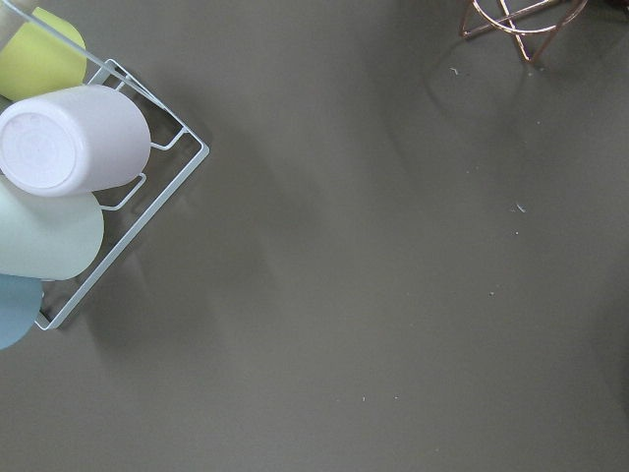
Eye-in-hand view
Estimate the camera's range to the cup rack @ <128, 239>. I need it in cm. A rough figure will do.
Approx. 42 centimetres.
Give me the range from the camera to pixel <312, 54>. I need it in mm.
Approx. 407 millimetres.
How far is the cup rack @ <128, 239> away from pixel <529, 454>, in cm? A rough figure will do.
Approx. 38 centimetres.
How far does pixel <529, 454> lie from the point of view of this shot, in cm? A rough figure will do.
Approx. 36 centimetres.
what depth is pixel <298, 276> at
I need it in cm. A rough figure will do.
Approx. 40 centimetres.
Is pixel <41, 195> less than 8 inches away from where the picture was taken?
No.
